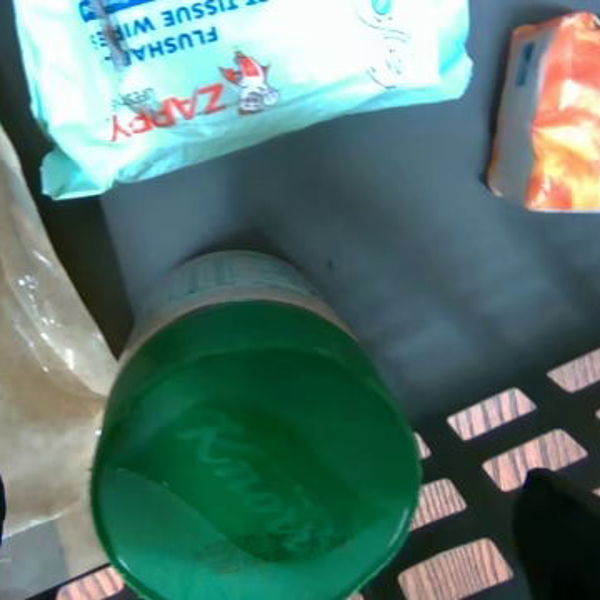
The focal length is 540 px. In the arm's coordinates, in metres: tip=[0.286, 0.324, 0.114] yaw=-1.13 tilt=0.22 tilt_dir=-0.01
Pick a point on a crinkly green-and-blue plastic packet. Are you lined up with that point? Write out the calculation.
Crinkly green-and-blue plastic packet: pixel (172, 80)
Going straight down, the gripper lands at: (244, 470)
Offset right in the picture ~ -0.014 m
Offset up in the picture ~ 0.075 m
Picture right, in the arm's axes = (cos(yaw), sin(yaw)) = (cos(-1.13), sin(-1.13)) = (0.427, -0.904)
Picture up, in the arm's axes = (-sin(yaw), cos(yaw)) = (0.904, 0.427)
Move = offset right * picture right + offset up * picture up = -0.014 * (0.427, -0.904) + 0.075 * (0.904, 0.427) = (0.062, 0.045) m
Goal = tip + move = (0.286, 0.324) + (0.062, 0.045) = (0.348, 0.369) m
Distance to move = sqrt(0.062**2 + 0.045**2) = 0.077 m
Lined up (within 0.02 m)? 0.077 >= 0.02, so no
